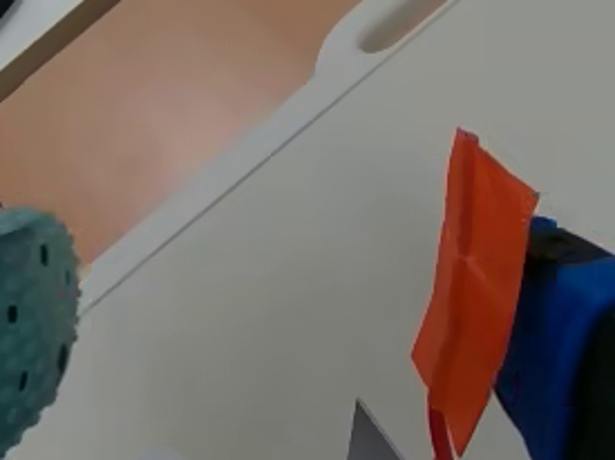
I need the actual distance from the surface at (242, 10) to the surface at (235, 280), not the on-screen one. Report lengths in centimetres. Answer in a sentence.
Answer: The real-world distance between the surface at (242, 10) and the surface at (235, 280) is approximately 46.0 centimetres.
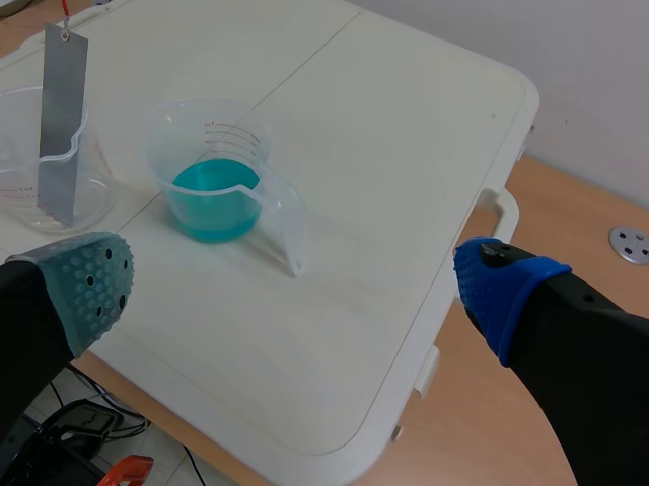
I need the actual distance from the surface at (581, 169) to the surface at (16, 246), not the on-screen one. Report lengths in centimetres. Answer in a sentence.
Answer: The real-world distance between the surface at (581, 169) and the surface at (16, 246) is approximately 80.9 centimetres.
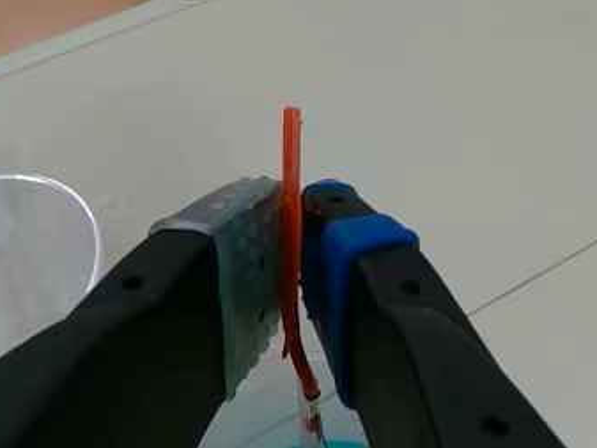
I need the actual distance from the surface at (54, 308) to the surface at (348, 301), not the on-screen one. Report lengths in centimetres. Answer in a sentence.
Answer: The real-world distance between the surface at (54, 308) and the surface at (348, 301) is approximately 24.7 centimetres.
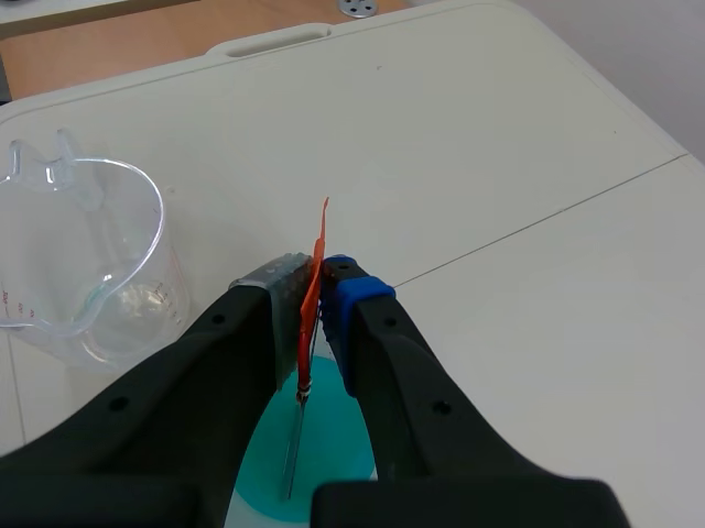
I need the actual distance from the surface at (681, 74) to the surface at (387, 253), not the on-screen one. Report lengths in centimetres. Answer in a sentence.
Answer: The real-world distance between the surface at (681, 74) and the surface at (387, 253) is approximately 43.2 centimetres.
